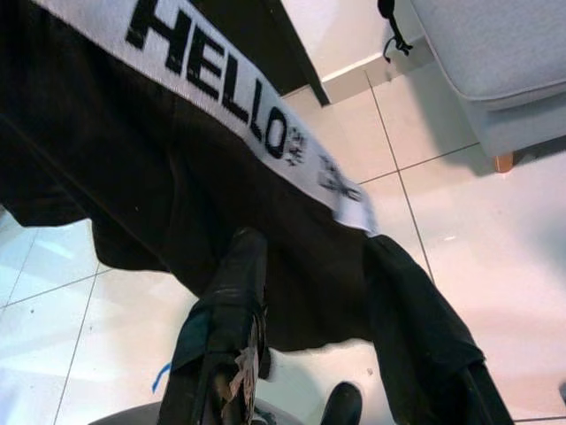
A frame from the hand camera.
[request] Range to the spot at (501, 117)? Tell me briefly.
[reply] Close to 53.1 centimeters.
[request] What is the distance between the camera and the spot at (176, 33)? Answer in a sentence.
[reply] The camera is 14.1 centimeters from the spot at (176, 33).
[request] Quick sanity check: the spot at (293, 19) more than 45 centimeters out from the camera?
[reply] yes
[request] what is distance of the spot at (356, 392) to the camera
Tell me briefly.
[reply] Depth: 66.7 centimeters.
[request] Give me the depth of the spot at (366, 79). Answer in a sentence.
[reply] The spot at (366, 79) sits about 100.2 centimeters away.
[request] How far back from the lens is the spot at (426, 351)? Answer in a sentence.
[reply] It's roughly 6.3 centimeters from the lens.
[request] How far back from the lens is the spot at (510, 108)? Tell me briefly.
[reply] Roughly 51.2 centimeters from the viewpoint.
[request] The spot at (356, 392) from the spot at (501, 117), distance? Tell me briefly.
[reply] Close to 53.1 centimeters.
